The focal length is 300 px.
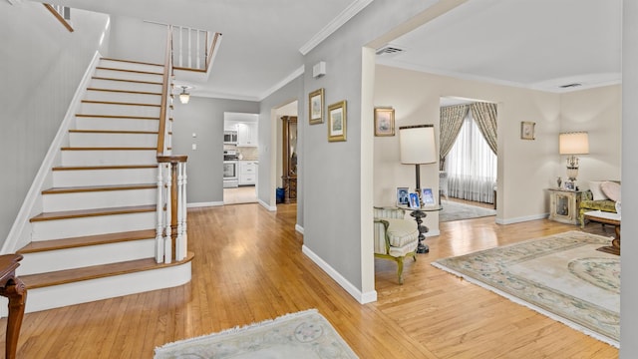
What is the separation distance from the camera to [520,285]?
2816mm

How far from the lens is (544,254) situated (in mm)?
3693

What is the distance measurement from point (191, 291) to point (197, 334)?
0.70m

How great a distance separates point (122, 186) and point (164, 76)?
5.29 ft

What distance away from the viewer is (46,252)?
244 cm

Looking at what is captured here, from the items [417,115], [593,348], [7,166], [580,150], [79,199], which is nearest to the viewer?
[593,348]

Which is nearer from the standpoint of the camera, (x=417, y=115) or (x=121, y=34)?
(x=417, y=115)

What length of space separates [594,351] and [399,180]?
274 cm

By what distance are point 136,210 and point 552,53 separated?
211 inches

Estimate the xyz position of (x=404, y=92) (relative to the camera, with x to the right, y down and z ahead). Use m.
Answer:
(1.23, -1.26, 4.28)

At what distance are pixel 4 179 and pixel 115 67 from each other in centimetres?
316

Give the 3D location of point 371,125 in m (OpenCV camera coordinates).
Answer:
(0.45, -0.46, 2.54)

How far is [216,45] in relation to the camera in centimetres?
372

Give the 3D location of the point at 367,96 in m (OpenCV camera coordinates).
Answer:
(0.41, -0.70, 2.50)

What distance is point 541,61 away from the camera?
165 inches

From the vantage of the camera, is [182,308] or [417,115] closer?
[182,308]

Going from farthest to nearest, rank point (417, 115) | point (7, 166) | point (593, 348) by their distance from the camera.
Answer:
point (417, 115)
point (7, 166)
point (593, 348)

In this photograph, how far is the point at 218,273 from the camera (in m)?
3.07

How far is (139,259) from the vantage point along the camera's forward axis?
278 centimetres

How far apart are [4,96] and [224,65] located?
8.78 feet

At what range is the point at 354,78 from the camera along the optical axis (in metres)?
2.61

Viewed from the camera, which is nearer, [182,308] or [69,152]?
[182,308]

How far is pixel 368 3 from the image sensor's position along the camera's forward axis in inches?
94.7
